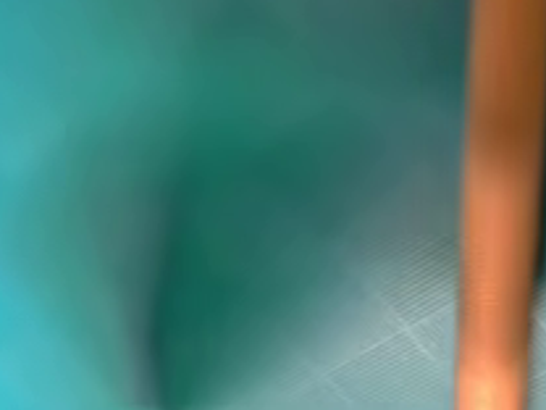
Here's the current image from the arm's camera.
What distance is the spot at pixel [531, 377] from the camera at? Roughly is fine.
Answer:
4 inches
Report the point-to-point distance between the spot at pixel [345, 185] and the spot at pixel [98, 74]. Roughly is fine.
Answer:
1 inch
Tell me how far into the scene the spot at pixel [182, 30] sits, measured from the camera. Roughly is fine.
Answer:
3 inches
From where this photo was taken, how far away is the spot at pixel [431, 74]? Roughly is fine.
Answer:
3 inches
